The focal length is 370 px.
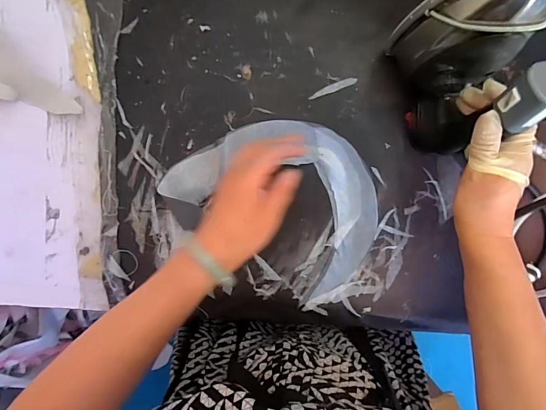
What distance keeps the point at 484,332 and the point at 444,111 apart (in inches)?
9.10

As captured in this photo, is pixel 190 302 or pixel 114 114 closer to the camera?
pixel 190 302

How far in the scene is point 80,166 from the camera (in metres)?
0.453

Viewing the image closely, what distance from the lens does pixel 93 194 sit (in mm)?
450

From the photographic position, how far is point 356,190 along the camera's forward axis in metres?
0.451

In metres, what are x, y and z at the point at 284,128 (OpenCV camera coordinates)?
(0.014, -0.091, 0.433)

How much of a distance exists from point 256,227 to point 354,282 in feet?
0.647

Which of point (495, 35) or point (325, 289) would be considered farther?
point (325, 289)

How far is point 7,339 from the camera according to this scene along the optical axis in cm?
83.3

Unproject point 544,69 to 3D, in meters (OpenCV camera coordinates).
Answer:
(0.200, -0.099, 0.268)

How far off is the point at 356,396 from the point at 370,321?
13.4 cm

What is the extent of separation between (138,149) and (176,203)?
3.11 inches

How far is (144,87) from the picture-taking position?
1.435 feet

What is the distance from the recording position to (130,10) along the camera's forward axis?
427 millimetres

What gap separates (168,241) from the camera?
454 millimetres

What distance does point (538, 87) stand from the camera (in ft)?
0.868

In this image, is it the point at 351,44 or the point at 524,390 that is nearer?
the point at 524,390

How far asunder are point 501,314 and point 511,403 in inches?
2.85

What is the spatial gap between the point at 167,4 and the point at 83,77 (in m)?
0.131

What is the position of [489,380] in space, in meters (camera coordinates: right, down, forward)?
(0.193, 0.157, 0.326)

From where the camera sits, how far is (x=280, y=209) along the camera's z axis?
0.347m
